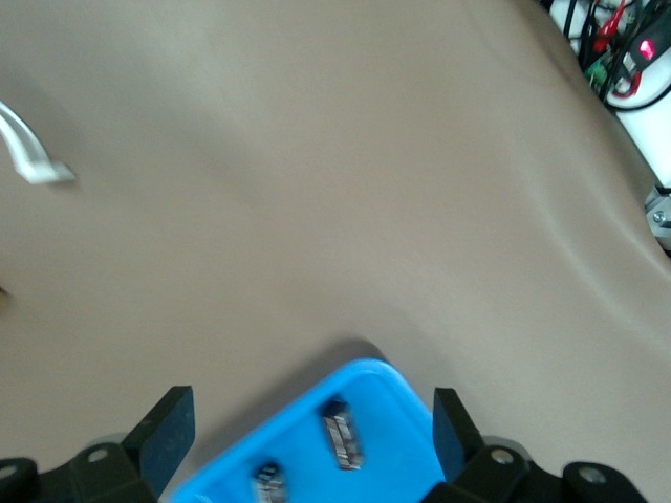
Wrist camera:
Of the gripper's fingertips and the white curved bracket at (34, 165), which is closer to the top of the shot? The white curved bracket at (34, 165) is closer to the top edge than the gripper's fingertips.
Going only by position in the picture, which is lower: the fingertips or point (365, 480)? Point (365, 480) is lower in the picture.
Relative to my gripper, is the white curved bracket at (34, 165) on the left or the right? Horizontally, the white curved bracket at (34, 165) is offset from the gripper to the left.
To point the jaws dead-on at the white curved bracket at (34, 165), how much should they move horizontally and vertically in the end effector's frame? The sideways and vertical offset from the gripper's axis to the white curved bracket at (34, 165) is 0.240 m to the left and 0.122 m up.
